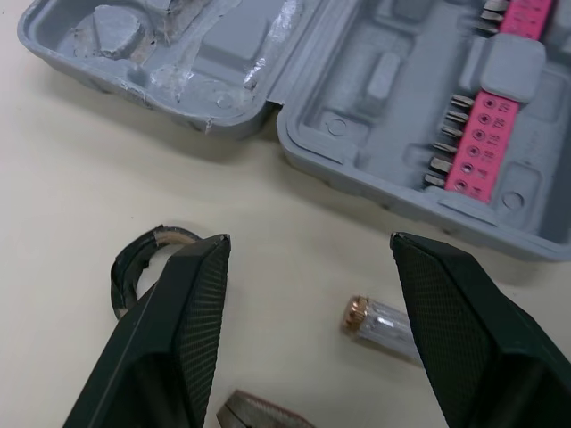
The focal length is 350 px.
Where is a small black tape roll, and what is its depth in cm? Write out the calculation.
Pixel: (134, 263)
Endpoints: (110, 294), (178, 227)
Size in pixels = √((178 − 110)² + (294 − 227)²) = 95 px
Physical size ≈ 3.6 cm
Distance = focal length × physical size / size in pixels = 350 × 3.6 / 95 = 13.3 cm
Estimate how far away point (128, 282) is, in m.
0.13
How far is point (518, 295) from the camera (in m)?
0.13
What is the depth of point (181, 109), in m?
0.15
